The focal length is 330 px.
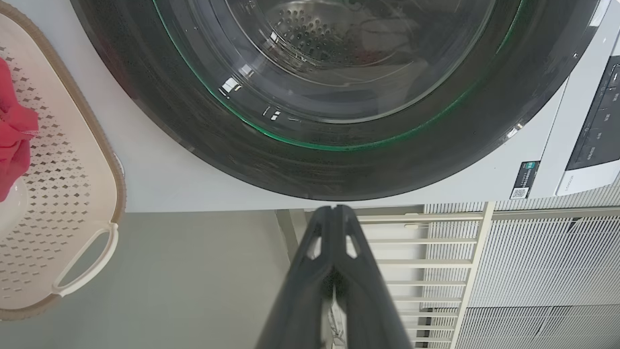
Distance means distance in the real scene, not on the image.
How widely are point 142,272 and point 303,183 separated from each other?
52.6cm

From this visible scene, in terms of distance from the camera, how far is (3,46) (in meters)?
0.36

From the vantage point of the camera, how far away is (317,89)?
1.411 ft

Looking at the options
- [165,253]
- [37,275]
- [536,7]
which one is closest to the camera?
[536,7]

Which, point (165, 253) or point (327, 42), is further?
point (165, 253)

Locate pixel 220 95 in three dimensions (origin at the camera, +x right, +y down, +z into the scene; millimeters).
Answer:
(-107, -94, 408)

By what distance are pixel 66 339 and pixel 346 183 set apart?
0.54 m

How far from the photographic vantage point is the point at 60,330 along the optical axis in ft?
1.79

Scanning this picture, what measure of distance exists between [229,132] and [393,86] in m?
0.21

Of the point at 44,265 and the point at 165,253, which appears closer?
the point at 44,265

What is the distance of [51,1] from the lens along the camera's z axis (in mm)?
386

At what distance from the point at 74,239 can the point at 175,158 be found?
0.18m

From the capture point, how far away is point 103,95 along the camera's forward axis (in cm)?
43.7

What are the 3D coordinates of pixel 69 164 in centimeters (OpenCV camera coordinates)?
(-33.3, -1.4, 47.4)

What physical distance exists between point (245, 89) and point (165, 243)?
579 mm

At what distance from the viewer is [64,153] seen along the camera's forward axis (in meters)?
0.47

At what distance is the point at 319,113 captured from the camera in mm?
433

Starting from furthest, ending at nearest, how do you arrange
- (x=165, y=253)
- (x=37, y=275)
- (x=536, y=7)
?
1. (x=165, y=253)
2. (x=37, y=275)
3. (x=536, y=7)

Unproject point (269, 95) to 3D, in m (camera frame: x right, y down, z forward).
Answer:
(-0.051, -0.101, 0.427)

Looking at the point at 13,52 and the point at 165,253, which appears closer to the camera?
the point at 13,52

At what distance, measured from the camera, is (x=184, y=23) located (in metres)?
0.38

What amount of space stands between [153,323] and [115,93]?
1.957ft

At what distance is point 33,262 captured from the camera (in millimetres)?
440
